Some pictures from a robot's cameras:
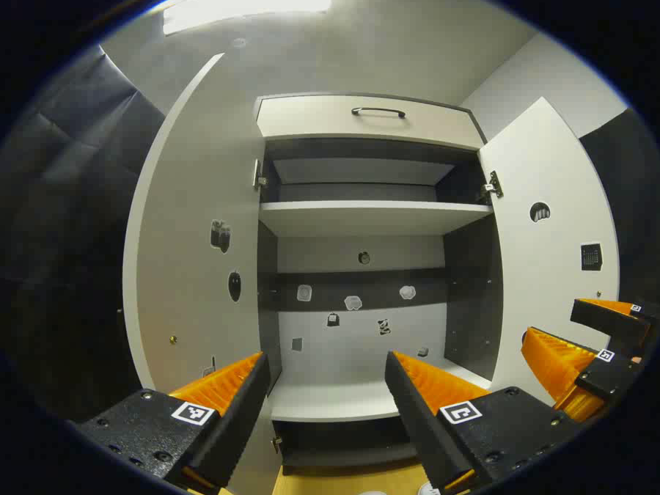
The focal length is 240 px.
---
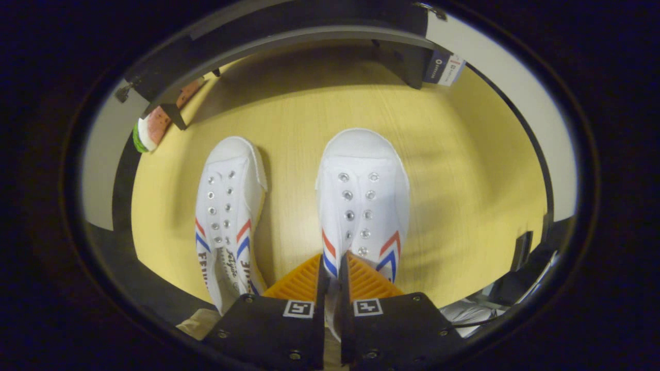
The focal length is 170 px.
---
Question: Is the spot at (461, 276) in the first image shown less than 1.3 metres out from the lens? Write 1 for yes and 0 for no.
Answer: 1

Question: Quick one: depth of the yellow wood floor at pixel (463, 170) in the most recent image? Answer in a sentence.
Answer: The estimated depth of the yellow wood floor at pixel (463, 170) in the most recent image from the camera is 0.178 metres.

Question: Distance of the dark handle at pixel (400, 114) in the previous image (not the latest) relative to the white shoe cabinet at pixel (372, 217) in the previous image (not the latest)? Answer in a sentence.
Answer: The distance of the white shoe cabinet at pixel (372, 217) in the previous image (not the latest) from the dark handle at pixel (400, 114) in the previous image (not the latest) is about 0.275 metres.

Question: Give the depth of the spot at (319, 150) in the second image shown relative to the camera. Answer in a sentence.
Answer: In camera coordinates, the spot at (319, 150) in the second image shown has a depth of 0.197 metres.

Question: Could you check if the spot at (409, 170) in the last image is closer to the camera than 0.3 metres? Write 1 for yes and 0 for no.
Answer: 1

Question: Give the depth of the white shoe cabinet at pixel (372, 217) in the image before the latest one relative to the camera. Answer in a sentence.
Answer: The estimated depth of the white shoe cabinet at pixel (372, 217) in the image before the latest one from the camera is 0.463 metres.

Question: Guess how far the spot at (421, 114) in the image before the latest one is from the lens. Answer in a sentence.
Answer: The distance between the lens and the spot at (421, 114) in the image before the latest one is 0.429 metres.

